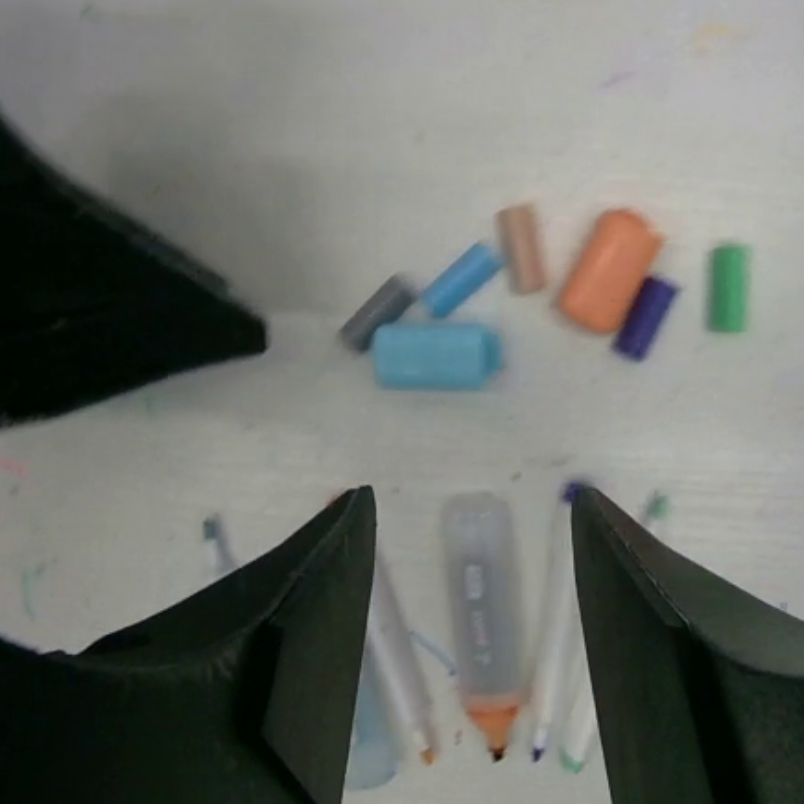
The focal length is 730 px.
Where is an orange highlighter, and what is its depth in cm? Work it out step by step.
Pixel: (476, 519)
Endpoints: (475, 493), (493, 758)
Apparent span = sqrt((493 - 475)^2 + (758 - 493)^2) = 266 px
Actual span: about 10.3 cm
Depth = focal length * actual span / apparent span = 730 * 10.3 / 266 = 28.3 cm
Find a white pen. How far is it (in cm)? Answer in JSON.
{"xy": [386, 633], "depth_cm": 27.6}
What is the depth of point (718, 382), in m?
0.268
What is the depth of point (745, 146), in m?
0.259
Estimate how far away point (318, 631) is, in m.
0.099
